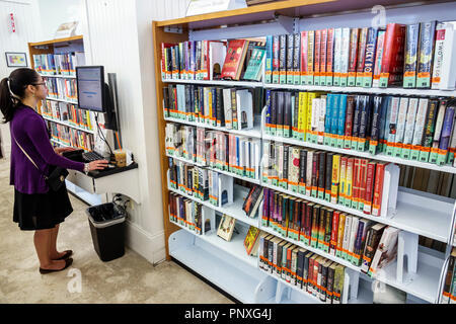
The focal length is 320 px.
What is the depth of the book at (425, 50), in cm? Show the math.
Edge pixels: (428, 21), (423, 88)
Physical span ≈ 27.4 cm
Span in the image = sqrt((428 - 423)^2 + (88 - 21)^2) = 67 px
Distance from the camera = focal length * physical span / span in the image = 320 * 27.4 / 67 = 130.9 cm
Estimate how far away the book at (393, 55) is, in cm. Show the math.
Edge pixels: (395, 23), (389, 86)
Physical span ≈ 28.0 cm
Span in the image = sqrt((395 - 389)^2 + (86 - 23)^2) = 63 px
Distance from the camera = focal length * physical span / span in the image = 320 * 28.0 / 63 = 142.2 cm
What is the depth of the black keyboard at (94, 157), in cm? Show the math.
Edge pixels: (83, 159), (102, 156)
Physical span ≈ 16.6 cm
Span in the image = sqrt((102 - 83)^2 + (159 - 156)^2) = 19 px
Distance from the camera = focal length * physical span / span in the image = 320 * 16.6 / 19 = 279.6 cm
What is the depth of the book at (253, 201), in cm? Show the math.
Edge pixels: (258, 185), (247, 215)
Physical span ≈ 22.6 cm
Span in the image = sqrt((258 - 247)^2 + (215 - 185)^2) = 32 px
Distance from the camera = focal length * physical span / span in the image = 320 * 22.6 / 32 = 226.0 cm
